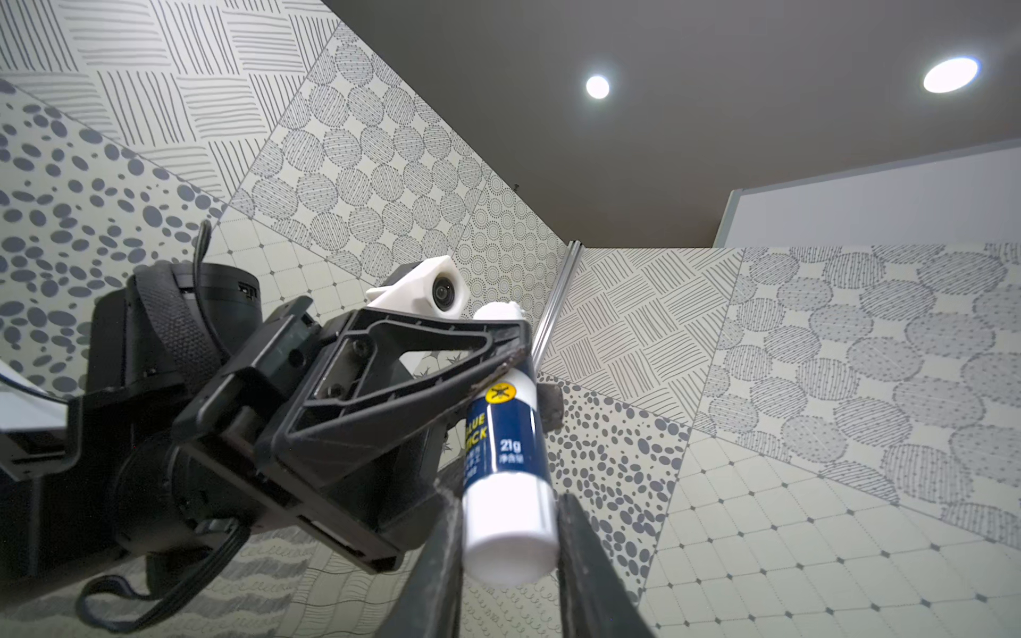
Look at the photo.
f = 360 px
Input: How wide do my fingers need to spread to hold the glue stick, in centimeters?
Output: 2.2
